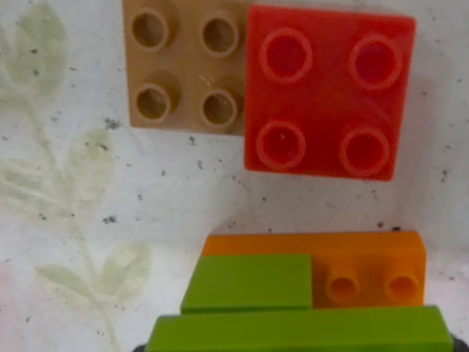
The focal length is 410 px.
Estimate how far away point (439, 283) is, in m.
0.13
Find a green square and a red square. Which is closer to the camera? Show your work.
Green square: pixel (248, 283), depth: about 10.2 cm
Red square: pixel (328, 93), depth: about 7.7 cm
Compare the depths: 7.7 < 10.2
Closer: red square
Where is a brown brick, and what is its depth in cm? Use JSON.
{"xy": [185, 57], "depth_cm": 9.7}
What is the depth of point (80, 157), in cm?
11.7
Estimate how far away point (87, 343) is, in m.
0.14
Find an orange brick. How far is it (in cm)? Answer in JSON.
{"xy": [372, 265], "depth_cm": 11.3}
